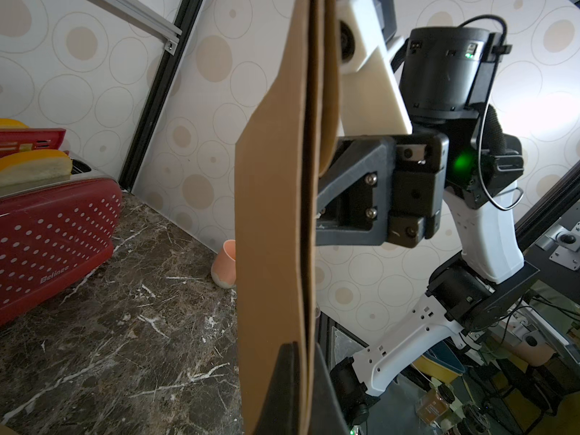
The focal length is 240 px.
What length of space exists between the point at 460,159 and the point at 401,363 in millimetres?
354

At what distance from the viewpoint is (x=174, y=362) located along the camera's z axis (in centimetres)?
44.3

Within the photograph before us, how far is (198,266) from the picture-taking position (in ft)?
2.157

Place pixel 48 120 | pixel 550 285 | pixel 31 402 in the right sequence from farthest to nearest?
1. pixel 550 285
2. pixel 48 120
3. pixel 31 402

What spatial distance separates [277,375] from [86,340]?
47.9 cm

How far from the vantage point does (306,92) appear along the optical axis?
0.240 ft

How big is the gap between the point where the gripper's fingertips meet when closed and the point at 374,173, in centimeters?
10.4

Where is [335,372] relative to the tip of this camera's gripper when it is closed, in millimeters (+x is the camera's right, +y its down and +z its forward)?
(87, 234, 380)

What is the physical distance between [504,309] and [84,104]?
0.892m

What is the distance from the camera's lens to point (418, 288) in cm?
72.7

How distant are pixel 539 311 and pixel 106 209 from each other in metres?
1.024

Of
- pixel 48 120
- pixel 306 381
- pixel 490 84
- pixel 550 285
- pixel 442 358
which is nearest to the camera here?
pixel 306 381

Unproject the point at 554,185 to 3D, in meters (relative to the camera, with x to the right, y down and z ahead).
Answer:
(0.671, -0.077, 0.593)

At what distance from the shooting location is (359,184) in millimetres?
154

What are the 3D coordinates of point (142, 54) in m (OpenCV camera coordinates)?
(-0.360, -0.374, 0.610)

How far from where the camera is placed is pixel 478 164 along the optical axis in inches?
8.57

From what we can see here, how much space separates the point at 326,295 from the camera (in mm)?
790

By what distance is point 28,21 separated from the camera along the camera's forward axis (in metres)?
0.405

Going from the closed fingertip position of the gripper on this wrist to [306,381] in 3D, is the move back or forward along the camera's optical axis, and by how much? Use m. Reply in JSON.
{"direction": "back", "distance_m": 0.029}

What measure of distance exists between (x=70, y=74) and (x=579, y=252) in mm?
1202

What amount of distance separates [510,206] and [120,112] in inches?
32.36

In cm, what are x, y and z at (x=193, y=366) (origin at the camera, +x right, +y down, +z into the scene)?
(-17.7, 25.6, 45.3)

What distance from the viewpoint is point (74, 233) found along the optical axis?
15.30 inches

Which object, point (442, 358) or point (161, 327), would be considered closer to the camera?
point (161, 327)

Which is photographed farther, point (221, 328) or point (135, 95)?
point (135, 95)

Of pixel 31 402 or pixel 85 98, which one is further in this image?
pixel 85 98

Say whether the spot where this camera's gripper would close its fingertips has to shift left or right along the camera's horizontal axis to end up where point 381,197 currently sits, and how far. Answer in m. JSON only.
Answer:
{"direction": "right", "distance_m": 0.056}
